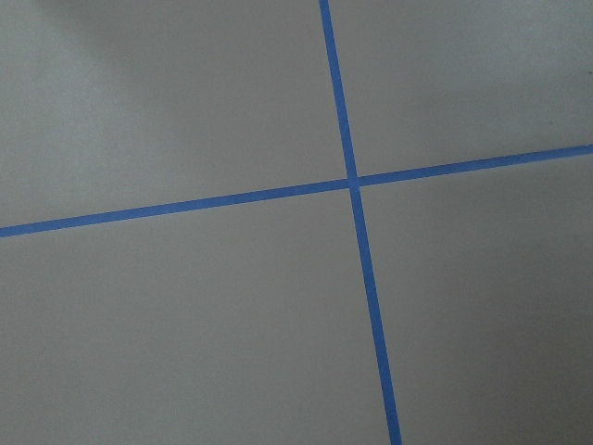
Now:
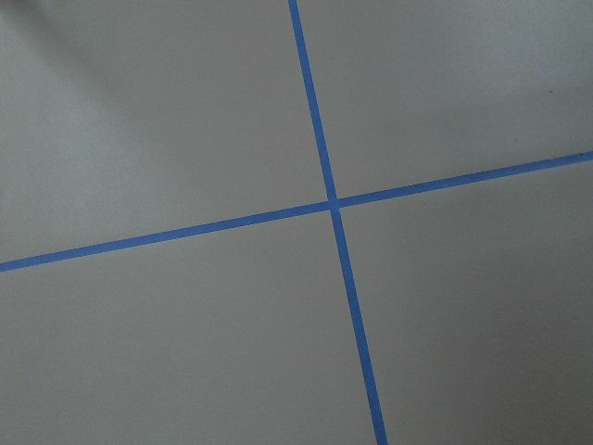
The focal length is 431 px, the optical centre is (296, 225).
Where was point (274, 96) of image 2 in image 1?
[293, 63]
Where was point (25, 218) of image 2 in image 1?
[18, 182]
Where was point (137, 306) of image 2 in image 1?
[138, 282]
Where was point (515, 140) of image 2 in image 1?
[549, 123]
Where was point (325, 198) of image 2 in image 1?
[344, 176]
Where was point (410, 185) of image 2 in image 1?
[436, 166]
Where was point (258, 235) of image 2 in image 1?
[270, 212]
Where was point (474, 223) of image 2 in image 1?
[502, 210]
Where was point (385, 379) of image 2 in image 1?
[401, 370]
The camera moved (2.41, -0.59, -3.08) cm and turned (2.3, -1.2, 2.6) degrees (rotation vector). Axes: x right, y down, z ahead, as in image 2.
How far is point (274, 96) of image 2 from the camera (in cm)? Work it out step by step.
Match in image 1: (293, 63)
Lens distortion: small
With the camera's turn undone = (293, 63) rotated by (-2.3, 1.2, -2.6) degrees = (295, 83)
Disparity in x = 295 - 274 = 21 px
Pixels from centre = 295 - 296 = -1 px
Depth = (focal length * move right - pixels from centre * move ahead) / disparity = (431 * 2.41 - (-1) * (-3.08)) / 21 = (1038.71 - 3.08) / 21 = 1035.63 / 21 = 49.3 cm
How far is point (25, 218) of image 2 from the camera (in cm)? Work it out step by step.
Match in image 1: (18, 182)
Lens distortion: small
With the camera's turn undone = (18, 182) rotated by (-2.3, 1.2, -2.6) degrees = (30, 212)
Disparity in y = 212 - 218 = -6 px, too small to triangulate
Depth ~ 48.1 cm
